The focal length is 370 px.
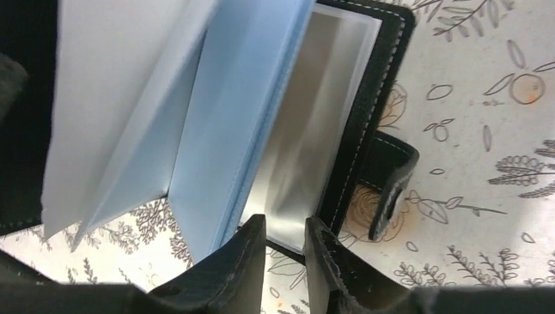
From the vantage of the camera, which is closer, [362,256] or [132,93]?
[132,93]

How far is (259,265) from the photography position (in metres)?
0.120

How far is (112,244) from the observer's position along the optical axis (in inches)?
8.23

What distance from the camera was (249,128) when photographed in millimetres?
119

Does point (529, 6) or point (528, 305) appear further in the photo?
point (529, 6)

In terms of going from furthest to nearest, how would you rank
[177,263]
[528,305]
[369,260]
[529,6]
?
[177,263], [369,260], [529,6], [528,305]

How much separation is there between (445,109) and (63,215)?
13.6 cm

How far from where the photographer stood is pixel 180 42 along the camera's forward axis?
11.8 cm

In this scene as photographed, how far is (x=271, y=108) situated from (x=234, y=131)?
1.7cm

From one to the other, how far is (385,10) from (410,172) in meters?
0.057

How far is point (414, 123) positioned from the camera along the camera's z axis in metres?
0.131

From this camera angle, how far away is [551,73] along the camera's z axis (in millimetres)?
111

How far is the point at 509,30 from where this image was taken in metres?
0.115

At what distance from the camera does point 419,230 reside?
0.438ft

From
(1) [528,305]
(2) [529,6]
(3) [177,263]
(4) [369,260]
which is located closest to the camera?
(1) [528,305]

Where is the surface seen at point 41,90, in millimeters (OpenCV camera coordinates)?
(-71, -20, 115)

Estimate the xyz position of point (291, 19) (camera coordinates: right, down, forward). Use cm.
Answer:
(0.4, -3.8, 10.6)

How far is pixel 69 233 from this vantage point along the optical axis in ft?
0.739

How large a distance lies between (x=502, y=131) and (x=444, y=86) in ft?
0.078

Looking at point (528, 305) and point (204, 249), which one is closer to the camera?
point (528, 305)

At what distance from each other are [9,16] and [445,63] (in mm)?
130

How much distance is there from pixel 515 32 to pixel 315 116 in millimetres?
71

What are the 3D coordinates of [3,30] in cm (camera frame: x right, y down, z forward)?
(-7.5, -3.4, 10.4)
